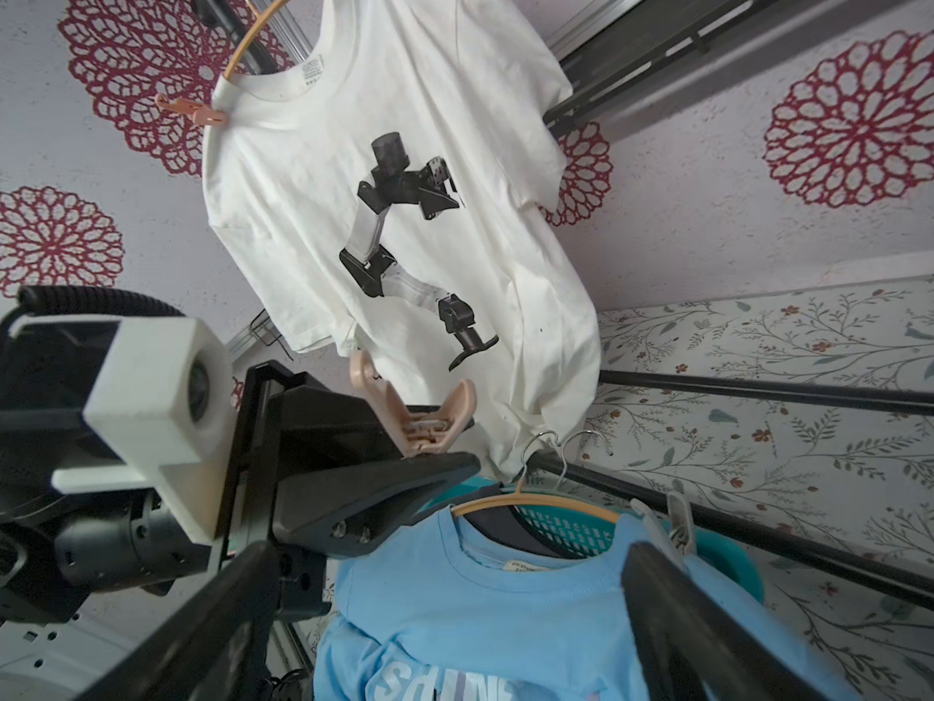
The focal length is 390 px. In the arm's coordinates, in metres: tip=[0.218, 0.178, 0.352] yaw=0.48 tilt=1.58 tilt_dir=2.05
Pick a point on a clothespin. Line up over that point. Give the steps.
Clothespin: at (427, 419)
Where the gripper would land: below the picture
Gap right in the picture ≈ -0.016 m
Gap up in the picture ≈ 0.069 m
Picture right, in the arm's axes = (cos(yaw), sin(yaw)) = (cos(0.48), sin(0.48)) = (0.887, 0.462)
Picture up, in the arm's axes = (-sin(yaw), cos(yaw)) = (-0.462, 0.887)
Move = gap right × picture right + gap up × picture up = -0.016 × (0.887, 0.462) + 0.069 × (-0.462, 0.887) = (-0.046, 0.054) m
Target = tip + move = (0.218, 0.178) + (-0.046, 0.054) = (0.172, 0.232) m
Distance to move = √((-0.046)² + 0.054²) = 0.071 m
Already lined up (within 0.02 m)? 0.071 ≥ 0.02, so no
